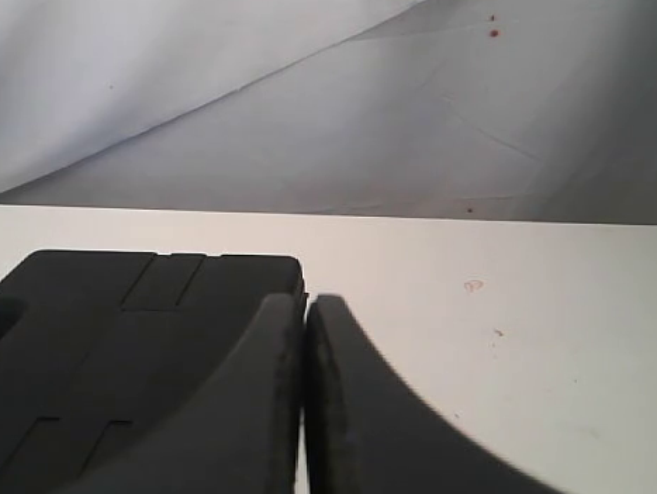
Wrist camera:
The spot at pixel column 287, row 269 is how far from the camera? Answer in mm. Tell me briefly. Around 502 mm.
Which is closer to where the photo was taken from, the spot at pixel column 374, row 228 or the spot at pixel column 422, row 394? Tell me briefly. Closer: the spot at pixel column 422, row 394
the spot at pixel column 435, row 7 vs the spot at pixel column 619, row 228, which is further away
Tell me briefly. Probably the spot at pixel column 435, row 7.
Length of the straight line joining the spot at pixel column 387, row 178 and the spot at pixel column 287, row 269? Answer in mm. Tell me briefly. The distance is about 492 mm.
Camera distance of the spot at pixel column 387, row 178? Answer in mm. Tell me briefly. I'd say 968 mm.
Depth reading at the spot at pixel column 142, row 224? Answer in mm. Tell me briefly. It's about 703 mm away.
